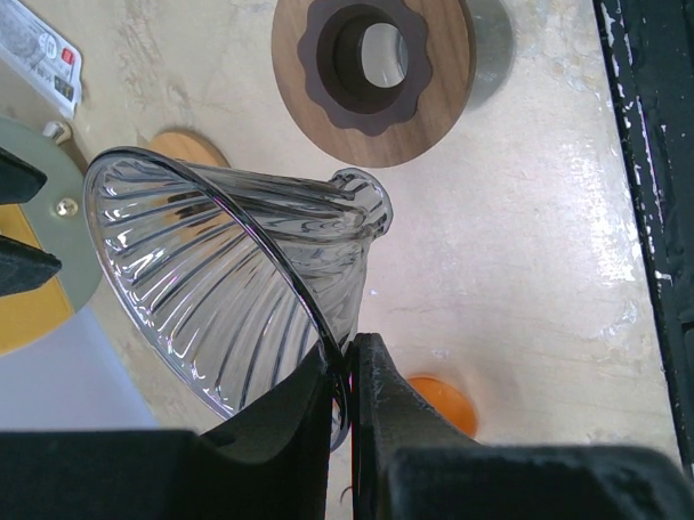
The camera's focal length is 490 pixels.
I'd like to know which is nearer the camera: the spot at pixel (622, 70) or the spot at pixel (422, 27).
The spot at pixel (422, 27).
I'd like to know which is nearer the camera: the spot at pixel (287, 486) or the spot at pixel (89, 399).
The spot at pixel (287, 486).
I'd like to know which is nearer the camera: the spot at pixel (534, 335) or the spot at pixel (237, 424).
The spot at pixel (237, 424).
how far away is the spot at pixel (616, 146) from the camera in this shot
31.1 cm.
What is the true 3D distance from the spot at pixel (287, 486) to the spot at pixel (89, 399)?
77.9 cm.
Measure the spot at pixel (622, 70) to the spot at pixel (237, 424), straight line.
31.4 cm.
